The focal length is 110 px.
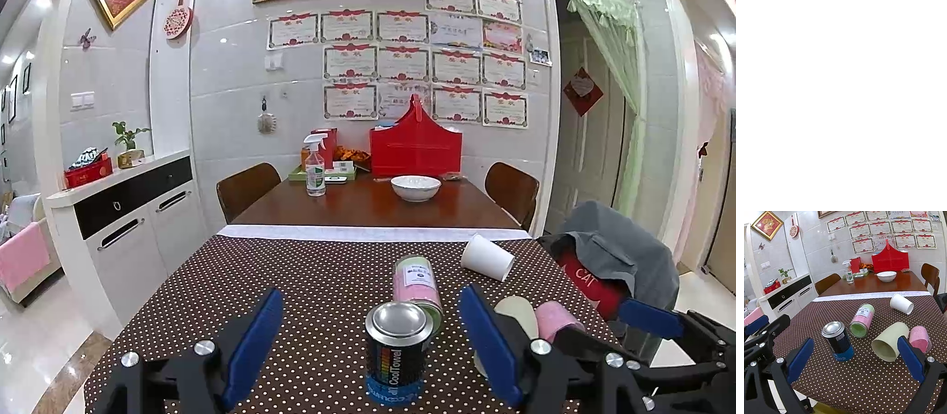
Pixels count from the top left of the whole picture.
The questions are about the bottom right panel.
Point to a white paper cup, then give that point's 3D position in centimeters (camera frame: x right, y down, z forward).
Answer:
(901, 304), at (22.6, -3.3, 39.3)

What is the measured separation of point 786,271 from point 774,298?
56.6 centimetres

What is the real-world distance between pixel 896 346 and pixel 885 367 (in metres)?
0.074

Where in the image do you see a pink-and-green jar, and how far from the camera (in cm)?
(861, 320), 35.2 cm

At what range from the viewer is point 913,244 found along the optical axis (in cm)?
92.1

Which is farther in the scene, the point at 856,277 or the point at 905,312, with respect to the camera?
the point at 856,277

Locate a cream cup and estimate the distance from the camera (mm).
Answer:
[891, 341], 231 mm

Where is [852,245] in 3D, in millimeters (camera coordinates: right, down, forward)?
(70, -874, 1232)

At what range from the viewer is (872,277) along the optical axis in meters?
0.970

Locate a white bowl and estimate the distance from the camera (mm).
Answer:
[886, 276], 747 mm

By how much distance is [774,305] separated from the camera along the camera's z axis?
114.8cm

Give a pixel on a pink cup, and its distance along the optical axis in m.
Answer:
(920,337), 0.220 m

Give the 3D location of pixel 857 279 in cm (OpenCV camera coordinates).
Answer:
(12.2, -33.9, 105.6)

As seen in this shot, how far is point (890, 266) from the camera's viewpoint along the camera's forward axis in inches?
40.47

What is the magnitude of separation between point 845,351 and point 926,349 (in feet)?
0.749

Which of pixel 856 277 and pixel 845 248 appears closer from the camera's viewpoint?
pixel 856 277

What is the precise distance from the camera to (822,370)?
29.4 centimetres

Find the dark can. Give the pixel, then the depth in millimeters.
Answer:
(838, 340), 263 millimeters

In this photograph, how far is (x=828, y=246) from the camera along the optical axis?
134.1 centimetres

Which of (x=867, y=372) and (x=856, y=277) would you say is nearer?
(x=867, y=372)

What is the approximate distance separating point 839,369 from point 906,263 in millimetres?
1165

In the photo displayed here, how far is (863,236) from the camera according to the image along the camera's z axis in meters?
1.109

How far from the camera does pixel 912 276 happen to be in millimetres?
759
